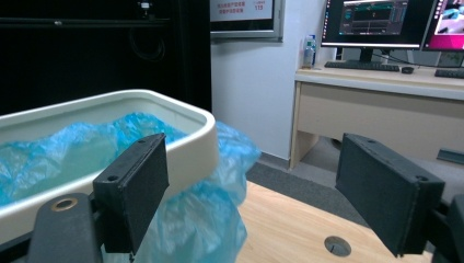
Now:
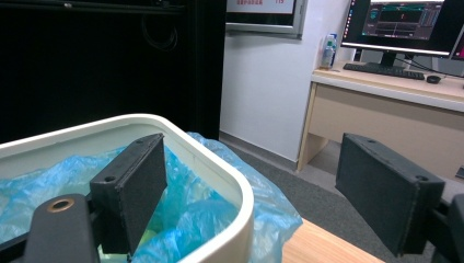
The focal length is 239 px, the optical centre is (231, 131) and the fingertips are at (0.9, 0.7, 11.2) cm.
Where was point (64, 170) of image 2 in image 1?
[71, 131]
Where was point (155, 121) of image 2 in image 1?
[146, 93]
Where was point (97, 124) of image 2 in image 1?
[95, 98]
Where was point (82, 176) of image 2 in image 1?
[86, 135]
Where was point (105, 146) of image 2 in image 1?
[104, 117]
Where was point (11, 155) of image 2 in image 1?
[25, 121]
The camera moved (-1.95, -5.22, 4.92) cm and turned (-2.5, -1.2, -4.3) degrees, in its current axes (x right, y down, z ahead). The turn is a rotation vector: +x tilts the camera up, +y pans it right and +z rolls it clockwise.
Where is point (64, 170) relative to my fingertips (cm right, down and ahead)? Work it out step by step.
Match in image 1: (71, 131)
Lens distortion: small
Corrected for the turn = (71, 131) rotated by (2.5, 1.2, 4.3) degrees = (79, 109)
Shift in y = 109 - 170 = -61 px
Pixels from centre = 109 - 131 = -22 px
Depth = (focal length * move down - pixels from centre * move ahead) / shift = (239 * (-5.22) - (-22) * 4.92) / (-61) = (-1247.58 - (-108.24)) / (-61) = -1139.34 / (-61) = 18.7 cm
Right of the camera ≈ -13.3 cm
Down from the camera ≈ 3.1 cm
Offset = (right, down, depth) - fingertips = (-13.3, 3.1, 18.7) - (0.9, 0.7, 11.2) = (-14.2, 2.4, 7.5) cm
If I closed now, would that point be between the fingertips? no
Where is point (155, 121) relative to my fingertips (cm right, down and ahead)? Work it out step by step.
Match in image 1: (146, 93)
Lens distortion: small
Corrected for the turn = (146, 93) rotated by (2.5, 1.2, 4.3) degrees = (154, 76)
Shift in y = 76 - 121 = -45 px
Pixels from centre = 76 - 131 = -55 px
Depth = (focal length * move down - pixels from centre * move ahead) / shift = (239 * (-5.22) - (-55) * 4.92) / (-45) = (-1247.58 - (-270.6)) / (-45) = -976.98 / (-45) = 21.7 cm
Right of the camera = (x - centre x) * depth / focal length = (155 - 231) * 21.7 / 239 = -6.9 cm
Down from the camera = (y - centre y) * depth / focal length = (121 - 131) * 21.7 / 239 = -0.9 cm
Offset = (right, down, depth) - fingertips = (-6.9, -0.9, 21.7) - (0.9, 0.7, 11.2) = (-7.8, -1.6, 10.5) cm
If I closed now, would that point be between the fingertips? no
